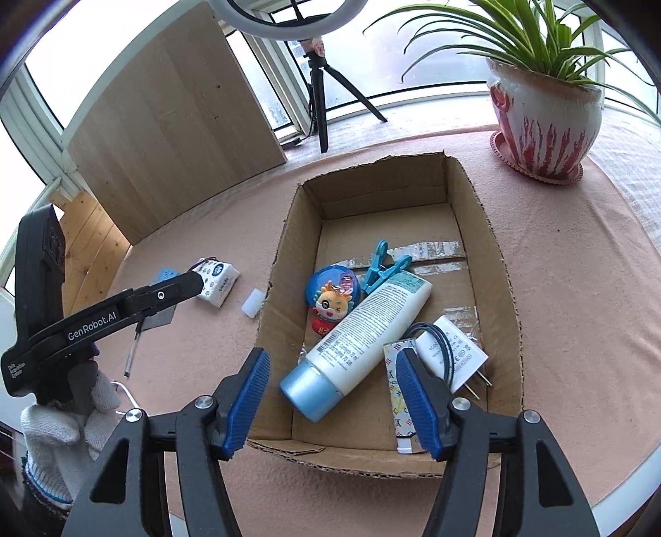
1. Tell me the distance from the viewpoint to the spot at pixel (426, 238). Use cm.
The spot at pixel (426, 238) sits about 23.9 cm away.
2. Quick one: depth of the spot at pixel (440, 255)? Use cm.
Around 22.3 cm.
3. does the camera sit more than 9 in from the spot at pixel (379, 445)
No.
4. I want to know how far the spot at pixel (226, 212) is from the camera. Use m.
It's roughly 0.425 m from the lens.
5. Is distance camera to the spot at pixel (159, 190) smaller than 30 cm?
No.
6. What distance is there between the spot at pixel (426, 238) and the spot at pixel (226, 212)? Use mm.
~352 mm
